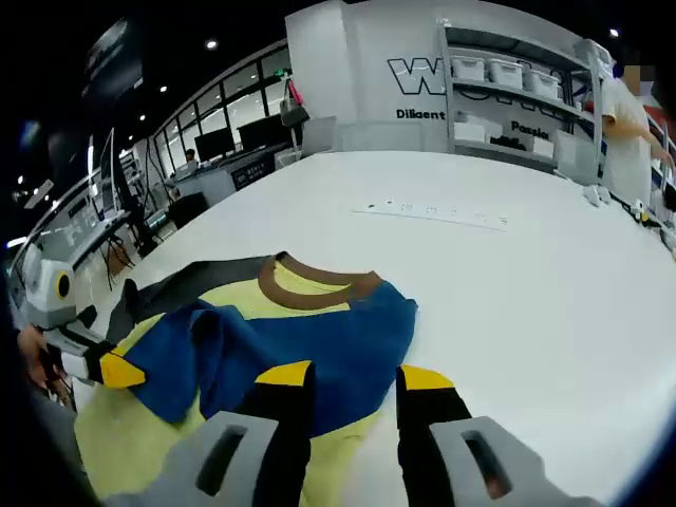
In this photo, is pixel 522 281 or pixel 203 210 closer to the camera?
pixel 522 281

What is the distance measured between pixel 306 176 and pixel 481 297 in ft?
1.89

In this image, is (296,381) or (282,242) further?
(282,242)

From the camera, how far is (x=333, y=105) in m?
1.92

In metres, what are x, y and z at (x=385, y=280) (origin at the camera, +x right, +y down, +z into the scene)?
(0.034, 0.016, 0.228)

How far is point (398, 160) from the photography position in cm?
68.0

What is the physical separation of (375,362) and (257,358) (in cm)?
9.0

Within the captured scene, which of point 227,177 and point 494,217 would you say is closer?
point 494,217

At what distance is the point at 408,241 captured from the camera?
0.28 metres

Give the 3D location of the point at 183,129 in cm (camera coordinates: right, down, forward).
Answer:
(-381.3, -306.2, 323.4)

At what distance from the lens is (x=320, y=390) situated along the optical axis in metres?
0.13

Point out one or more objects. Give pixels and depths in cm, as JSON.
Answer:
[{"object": "white table", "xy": [507, 285], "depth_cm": 19.7}]

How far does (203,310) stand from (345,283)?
0.481 feet

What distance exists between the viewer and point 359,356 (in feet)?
0.49

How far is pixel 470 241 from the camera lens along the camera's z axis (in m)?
0.27

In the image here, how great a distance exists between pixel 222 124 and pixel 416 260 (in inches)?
182.85

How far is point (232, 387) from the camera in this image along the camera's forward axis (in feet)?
0.44

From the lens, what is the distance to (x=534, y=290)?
182mm
